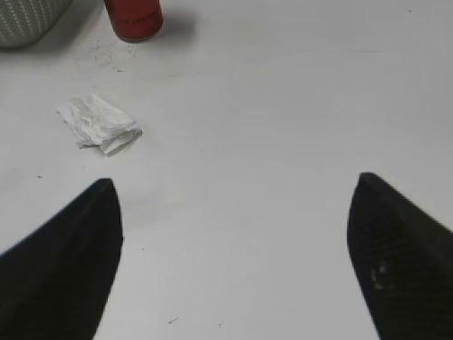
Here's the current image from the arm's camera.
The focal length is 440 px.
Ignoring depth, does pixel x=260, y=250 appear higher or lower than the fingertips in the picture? lower
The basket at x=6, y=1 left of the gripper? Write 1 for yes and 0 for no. 1
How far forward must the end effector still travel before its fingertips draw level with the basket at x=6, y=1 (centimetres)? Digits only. 31.2
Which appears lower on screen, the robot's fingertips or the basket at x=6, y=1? the robot's fingertips
